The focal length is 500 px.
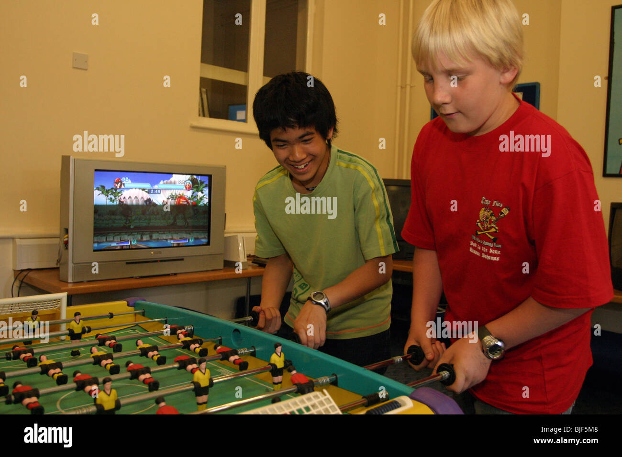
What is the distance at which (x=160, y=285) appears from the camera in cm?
287

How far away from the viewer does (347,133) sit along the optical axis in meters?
4.44

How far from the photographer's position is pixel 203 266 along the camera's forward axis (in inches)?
121

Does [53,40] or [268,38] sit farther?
[268,38]

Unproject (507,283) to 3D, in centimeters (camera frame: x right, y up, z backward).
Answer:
(41, -12, -106)

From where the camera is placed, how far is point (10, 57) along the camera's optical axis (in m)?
2.65

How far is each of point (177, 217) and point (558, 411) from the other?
92.7 inches

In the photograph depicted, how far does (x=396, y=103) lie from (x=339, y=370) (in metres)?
3.80

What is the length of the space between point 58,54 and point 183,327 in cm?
208

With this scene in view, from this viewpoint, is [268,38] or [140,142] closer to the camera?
[140,142]

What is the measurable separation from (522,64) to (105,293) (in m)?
2.63

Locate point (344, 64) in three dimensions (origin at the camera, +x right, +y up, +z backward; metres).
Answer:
(0.29, 1.42, -4.36)

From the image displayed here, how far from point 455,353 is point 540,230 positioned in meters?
0.29

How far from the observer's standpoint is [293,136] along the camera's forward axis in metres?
1.44

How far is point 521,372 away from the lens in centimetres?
106

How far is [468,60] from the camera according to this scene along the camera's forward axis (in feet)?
3.11

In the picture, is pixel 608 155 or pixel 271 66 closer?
pixel 608 155

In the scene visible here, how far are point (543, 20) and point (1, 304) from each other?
383 cm

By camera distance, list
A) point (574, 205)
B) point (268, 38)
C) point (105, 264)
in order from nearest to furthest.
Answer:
point (574, 205), point (105, 264), point (268, 38)

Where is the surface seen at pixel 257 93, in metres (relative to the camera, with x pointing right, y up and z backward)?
(-0.16, 0.41, -1.55)

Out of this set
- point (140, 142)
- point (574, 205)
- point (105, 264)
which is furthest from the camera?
point (140, 142)

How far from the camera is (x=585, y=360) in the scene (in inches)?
43.3
